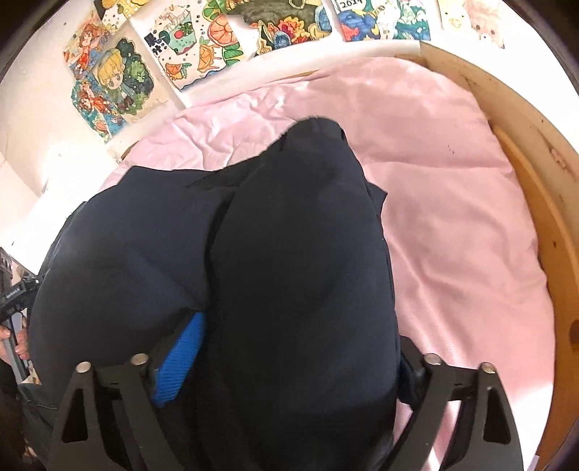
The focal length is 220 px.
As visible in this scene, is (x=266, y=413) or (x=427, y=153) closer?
(x=266, y=413)

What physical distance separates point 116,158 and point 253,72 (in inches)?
30.30

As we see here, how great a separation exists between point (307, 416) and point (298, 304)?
0.05m

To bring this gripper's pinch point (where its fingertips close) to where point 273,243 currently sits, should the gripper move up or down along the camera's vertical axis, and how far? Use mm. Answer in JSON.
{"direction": "up", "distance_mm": 39}

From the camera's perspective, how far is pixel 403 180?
0.673 feet

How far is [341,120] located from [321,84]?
0.525 ft

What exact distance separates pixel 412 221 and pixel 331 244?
0.412 feet

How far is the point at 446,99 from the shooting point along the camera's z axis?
0.652 ft

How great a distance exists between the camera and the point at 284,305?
0.305 feet

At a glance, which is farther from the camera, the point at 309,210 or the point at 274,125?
the point at 274,125

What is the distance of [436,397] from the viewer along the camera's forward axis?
0.05m

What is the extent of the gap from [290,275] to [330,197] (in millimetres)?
49

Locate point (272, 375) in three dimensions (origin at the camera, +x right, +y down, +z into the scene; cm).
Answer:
(-0.5, 5.2, 8.1)

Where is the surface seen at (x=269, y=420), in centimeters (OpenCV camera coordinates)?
(-0.7, 7.3, 7.4)

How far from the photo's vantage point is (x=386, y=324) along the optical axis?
0.08 metres

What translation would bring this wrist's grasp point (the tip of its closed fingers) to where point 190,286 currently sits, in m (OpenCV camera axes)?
(-0.061, -0.013, 0.000)

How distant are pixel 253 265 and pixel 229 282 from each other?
0.02m

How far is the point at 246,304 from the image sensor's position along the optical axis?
102mm

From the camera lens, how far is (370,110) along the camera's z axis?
0.27 m

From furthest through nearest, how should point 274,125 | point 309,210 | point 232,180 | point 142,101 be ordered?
point 142,101, point 274,125, point 232,180, point 309,210

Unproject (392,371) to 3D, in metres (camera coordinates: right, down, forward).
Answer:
(0.044, 0.050, 0.073)

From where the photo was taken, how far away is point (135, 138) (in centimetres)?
67.1

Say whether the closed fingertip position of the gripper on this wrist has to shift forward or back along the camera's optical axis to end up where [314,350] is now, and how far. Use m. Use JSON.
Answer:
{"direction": "back", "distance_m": 0.049}

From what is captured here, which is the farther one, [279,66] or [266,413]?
[279,66]

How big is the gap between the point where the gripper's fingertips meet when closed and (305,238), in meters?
0.05

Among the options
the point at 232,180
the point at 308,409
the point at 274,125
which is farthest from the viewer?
the point at 274,125

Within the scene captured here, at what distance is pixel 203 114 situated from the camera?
1.512 ft
